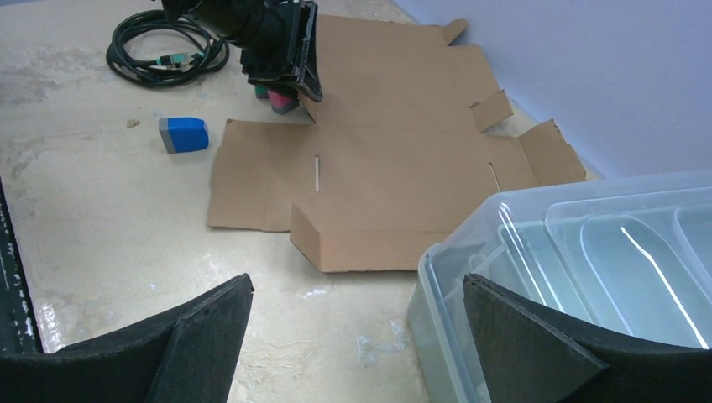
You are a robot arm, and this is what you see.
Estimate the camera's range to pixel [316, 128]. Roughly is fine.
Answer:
53 cm
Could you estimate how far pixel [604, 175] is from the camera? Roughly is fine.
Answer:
58 cm
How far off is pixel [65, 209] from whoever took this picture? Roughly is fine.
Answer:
40 cm
